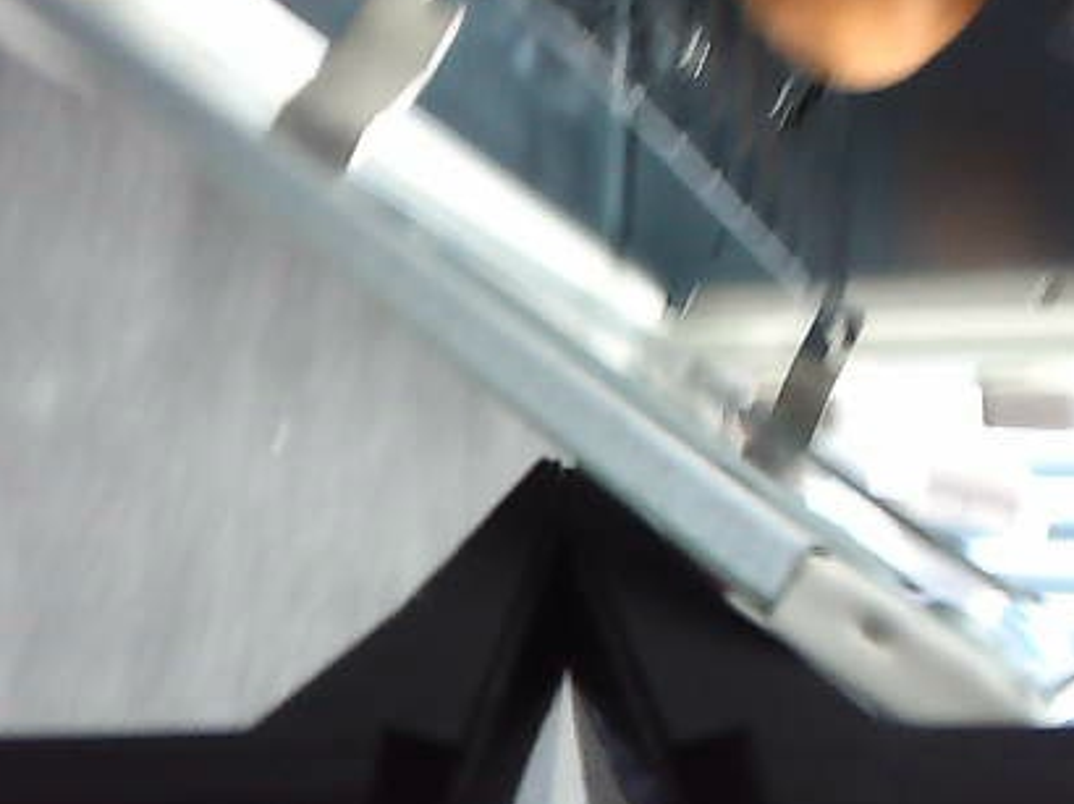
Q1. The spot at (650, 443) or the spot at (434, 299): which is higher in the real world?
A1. The spot at (650, 443)

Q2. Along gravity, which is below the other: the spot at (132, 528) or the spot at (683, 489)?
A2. The spot at (132, 528)

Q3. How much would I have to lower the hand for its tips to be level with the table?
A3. 13.5 centimetres

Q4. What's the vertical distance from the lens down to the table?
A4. 18.7 centimetres

